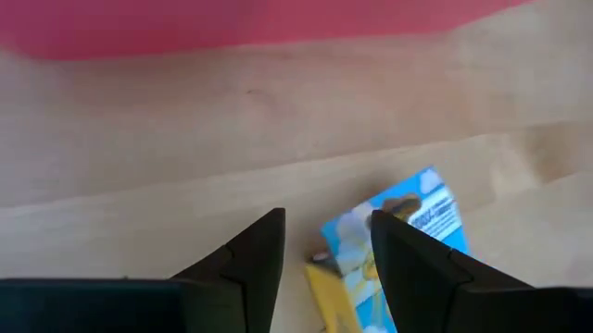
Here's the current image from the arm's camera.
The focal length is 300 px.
Out of pixel 159,294 and pixel 522,38, which one is the farther away?
Answer:
pixel 522,38
What distance is pixel 196,267 from the camera at (meters)?
Answer:
0.063
Distance of pixel 159,294 relative to pixel 100,231 (meters)?
Answer:
0.076
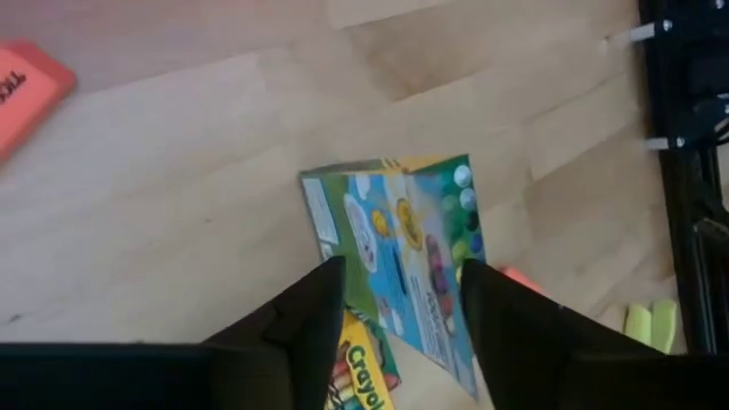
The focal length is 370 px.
Out of pixel 652,34 and pixel 489,156, which one is the farther away?
Answer:
pixel 652,34
What distance is pixel 441,145 from the camera at (meters)?
Answer:
0.245
Distance of pixel 306,359 relative to pixel 195,194 (meters)?
Answer:
0.136
